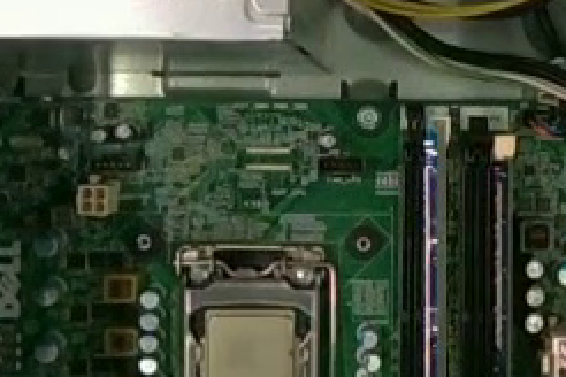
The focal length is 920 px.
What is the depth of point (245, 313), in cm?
30.4
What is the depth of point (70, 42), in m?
0.179
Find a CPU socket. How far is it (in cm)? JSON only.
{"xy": [254, 297], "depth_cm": 30.6}
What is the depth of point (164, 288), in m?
0.309
